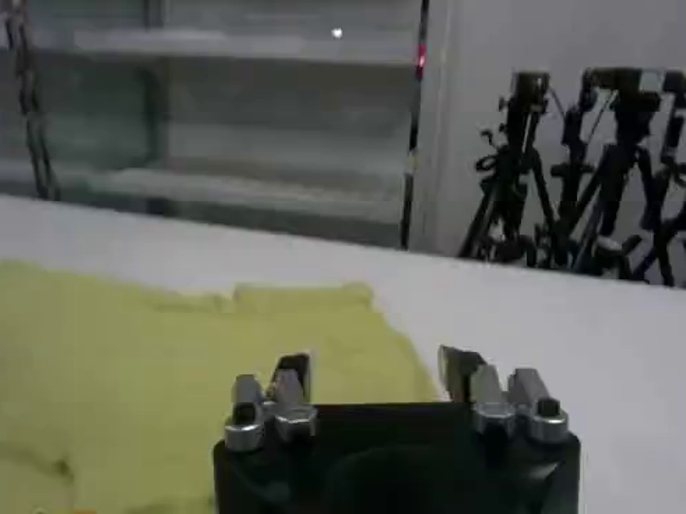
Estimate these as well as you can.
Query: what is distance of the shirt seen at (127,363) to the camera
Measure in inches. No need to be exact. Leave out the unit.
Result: 16
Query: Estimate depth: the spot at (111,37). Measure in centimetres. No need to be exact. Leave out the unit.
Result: 121
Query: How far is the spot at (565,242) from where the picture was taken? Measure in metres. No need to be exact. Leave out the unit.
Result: 1.16
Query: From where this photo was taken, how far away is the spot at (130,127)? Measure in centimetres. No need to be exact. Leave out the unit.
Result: 157
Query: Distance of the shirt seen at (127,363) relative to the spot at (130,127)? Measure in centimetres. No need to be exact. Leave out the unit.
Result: 138
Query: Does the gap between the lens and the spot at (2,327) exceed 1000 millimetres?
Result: Nope
